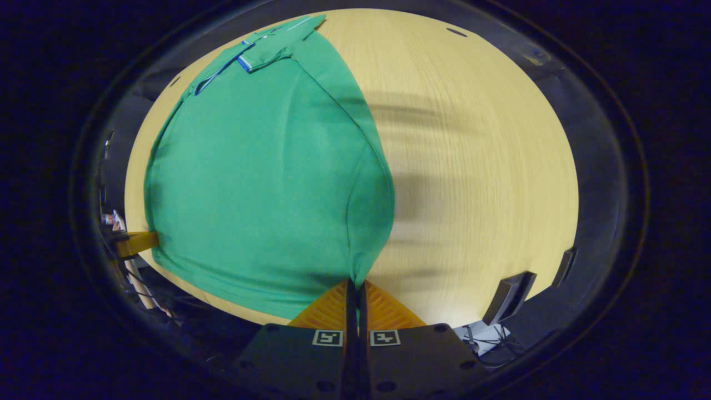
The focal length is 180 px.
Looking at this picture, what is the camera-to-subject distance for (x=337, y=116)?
0.13m

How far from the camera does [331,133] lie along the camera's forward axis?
129mm

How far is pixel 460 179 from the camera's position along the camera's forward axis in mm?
121

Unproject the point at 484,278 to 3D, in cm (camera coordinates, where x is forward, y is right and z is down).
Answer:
(11.9, 11.9, 7.7)

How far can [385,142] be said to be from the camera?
0.13 metres

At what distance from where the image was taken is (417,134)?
0.12 metres

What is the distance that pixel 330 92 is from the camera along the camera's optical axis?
128 millimetres

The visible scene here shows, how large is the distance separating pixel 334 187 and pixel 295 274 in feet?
0.29

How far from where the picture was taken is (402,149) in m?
0.12

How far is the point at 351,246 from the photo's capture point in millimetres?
130

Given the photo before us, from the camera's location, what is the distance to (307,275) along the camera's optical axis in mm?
132

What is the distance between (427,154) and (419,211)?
50 mm

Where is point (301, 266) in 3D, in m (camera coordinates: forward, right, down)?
(0.132, -0.045, 0.057)

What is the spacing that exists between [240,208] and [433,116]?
19.0 centimetres

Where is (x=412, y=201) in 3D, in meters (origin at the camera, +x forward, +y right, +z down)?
(0.125, 0.041, -0.003)

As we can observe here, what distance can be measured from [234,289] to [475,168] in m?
0.27

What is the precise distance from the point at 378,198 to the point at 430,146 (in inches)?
2.45

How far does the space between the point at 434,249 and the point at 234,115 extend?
24.0 cm
